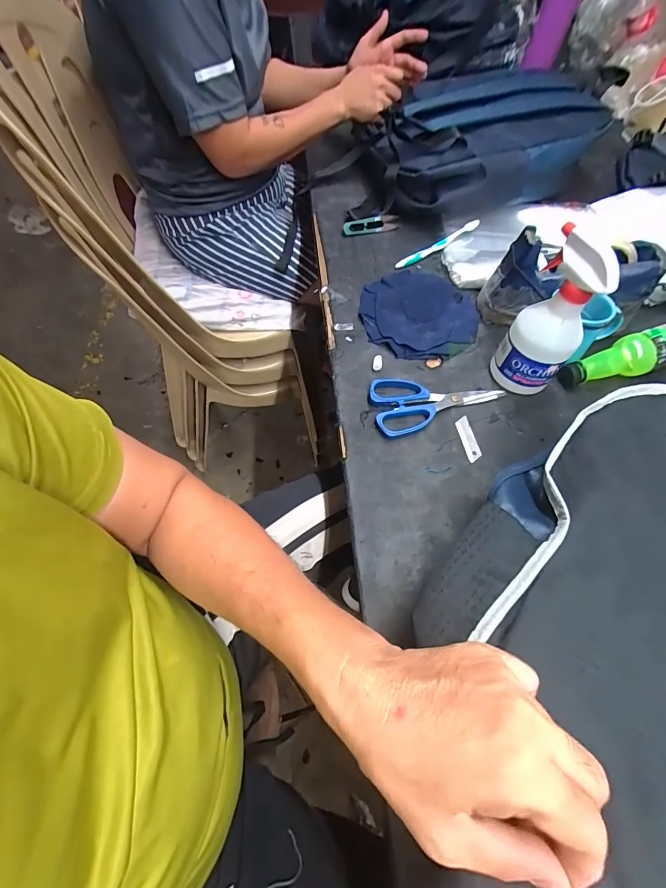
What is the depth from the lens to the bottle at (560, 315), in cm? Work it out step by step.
Edges: (599, 237), (515, 393)
Real size parallel to the image plane ~ 20.7 cm
Size in pixels = sqrt((599 - 515)**2 + (393 - 237)**2) = 177 px
Focal length ~ 400 px
Depth = focal length * real size / size in pixels = 400 * 20.7 / 177 = 46.8 cm
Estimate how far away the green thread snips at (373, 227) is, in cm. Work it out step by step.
Edges: (341, 230), (397, 222)
Real size parallel to the image plane ~ 9.5 cm
Size in pixels = sqrt((397 - 341)**2 + (230 - 222)**2) = 57 px
Depth = focal length * real size / size in pixels = 400 * 9.5 / 57 = 66.7 cm
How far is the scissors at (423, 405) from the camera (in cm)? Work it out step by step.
Edges: (367, 393), (505, 393)
Real size parallel to the image plane ~ 17.6 cm
Size in pixels = 505 - 367 = 138 px
Depth = focal length * real size / size in pixels = 400 * 17.6 / 138 = 51.0 cm
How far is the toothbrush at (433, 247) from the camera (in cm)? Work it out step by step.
Edges: (395, 269), (479, 223)
Real size parallel to the image plane ~ 15.8 cm
Size in pixels = sqrt((479 - 395)**2 + (269 - 223)**2) = 96 px
Depth = focal length * real size / size in pixels = 400 * 15.8 / 96 = 65.8 cm
